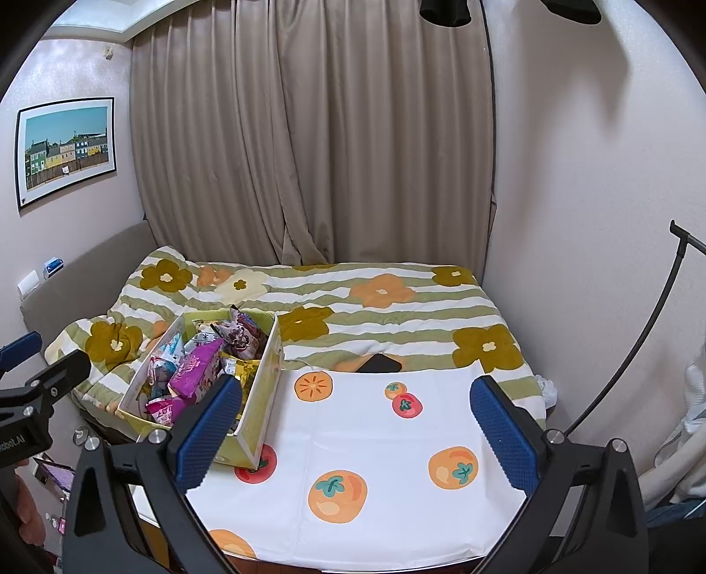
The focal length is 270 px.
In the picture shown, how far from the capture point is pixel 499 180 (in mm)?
1241

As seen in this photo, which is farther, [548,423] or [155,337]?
[155,337]

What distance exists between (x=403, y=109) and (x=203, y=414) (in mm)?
1575

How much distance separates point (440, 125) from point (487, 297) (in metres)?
0.966

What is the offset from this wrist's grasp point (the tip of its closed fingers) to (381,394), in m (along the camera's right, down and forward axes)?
(0.056, 0.154, 0.396)

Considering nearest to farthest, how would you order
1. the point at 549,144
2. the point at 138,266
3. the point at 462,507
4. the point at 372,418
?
the point at 462,507
the point at 372,418
the point at 549,144
the point at 138,266

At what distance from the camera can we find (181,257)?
54.61 inches

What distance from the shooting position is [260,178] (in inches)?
52.83

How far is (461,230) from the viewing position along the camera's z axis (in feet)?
4.893

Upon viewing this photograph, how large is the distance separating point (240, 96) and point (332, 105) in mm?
517

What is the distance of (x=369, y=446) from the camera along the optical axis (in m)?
0.423

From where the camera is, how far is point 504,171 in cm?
116.2

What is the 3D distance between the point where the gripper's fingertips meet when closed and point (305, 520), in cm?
34.4

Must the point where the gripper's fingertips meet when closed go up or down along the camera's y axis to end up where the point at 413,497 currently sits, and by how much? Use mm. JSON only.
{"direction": "down", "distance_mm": 271}

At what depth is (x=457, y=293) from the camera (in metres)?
1.202

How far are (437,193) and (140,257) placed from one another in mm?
1859

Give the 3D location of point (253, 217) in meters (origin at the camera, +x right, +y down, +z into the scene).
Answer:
(-0.593, -0.497, 1.484)

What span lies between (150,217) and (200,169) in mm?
501

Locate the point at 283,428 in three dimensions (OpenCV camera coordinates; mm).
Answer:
(-128, 236, 450)

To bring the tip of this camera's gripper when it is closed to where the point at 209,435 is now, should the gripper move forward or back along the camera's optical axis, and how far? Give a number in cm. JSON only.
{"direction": "back", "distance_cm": 5.3}

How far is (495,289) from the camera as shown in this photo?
138.6cm

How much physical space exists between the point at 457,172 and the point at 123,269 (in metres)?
1.986

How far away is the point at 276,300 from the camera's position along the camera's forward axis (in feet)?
3.995

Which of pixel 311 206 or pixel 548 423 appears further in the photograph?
pixel 311 206

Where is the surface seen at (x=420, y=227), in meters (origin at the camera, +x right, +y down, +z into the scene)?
(0.398, -0.433, 1.529)

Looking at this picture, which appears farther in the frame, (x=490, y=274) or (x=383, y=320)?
(x=490, y=274)

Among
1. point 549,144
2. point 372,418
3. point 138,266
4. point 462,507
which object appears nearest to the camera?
point 462,507
